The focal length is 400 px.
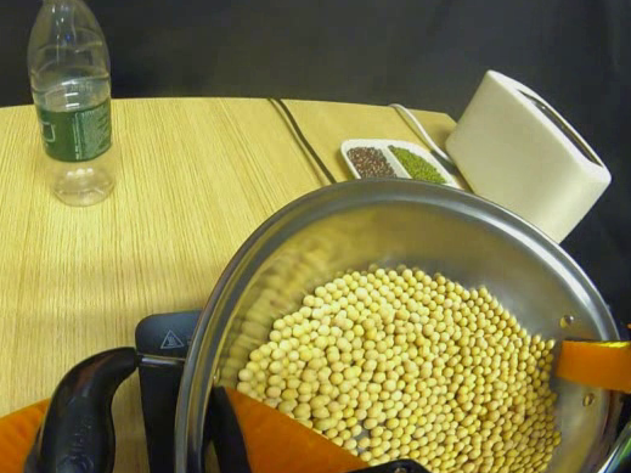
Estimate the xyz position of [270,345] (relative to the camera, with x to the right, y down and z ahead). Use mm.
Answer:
(-20, 63, 193)

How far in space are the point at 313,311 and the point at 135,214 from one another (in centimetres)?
21.1

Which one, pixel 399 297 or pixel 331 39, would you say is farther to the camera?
pixel 331 39

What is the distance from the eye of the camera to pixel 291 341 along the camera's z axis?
0.20 meters

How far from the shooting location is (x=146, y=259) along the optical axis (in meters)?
0.30

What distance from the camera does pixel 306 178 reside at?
44.5 centimetres

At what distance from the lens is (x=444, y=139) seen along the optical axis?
662mm

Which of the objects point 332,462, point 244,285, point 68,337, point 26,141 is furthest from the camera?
point 26,141

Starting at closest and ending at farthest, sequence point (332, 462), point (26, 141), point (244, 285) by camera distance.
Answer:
point (332, 462) < point (244, 285) < point (26, 141)

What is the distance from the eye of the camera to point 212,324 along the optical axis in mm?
130

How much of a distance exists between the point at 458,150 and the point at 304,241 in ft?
1.57

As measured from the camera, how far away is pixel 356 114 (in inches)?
23.79

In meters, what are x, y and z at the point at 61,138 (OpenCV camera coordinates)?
(-0.188, -0.088, 0.240)

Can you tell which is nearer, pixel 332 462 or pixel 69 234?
pixel 332 462

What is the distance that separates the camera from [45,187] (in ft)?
1.00

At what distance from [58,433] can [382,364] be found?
17.2 cm

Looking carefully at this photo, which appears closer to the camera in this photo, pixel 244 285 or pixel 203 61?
pixel 244 285

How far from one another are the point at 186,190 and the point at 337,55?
379 millimetres

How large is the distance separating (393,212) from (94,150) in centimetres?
23.3

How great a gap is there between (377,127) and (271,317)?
1.555 ft

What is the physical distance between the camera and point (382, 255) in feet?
0.82

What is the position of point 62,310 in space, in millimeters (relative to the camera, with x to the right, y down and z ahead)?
(-183, 68, 241)

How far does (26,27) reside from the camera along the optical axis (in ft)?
1.01
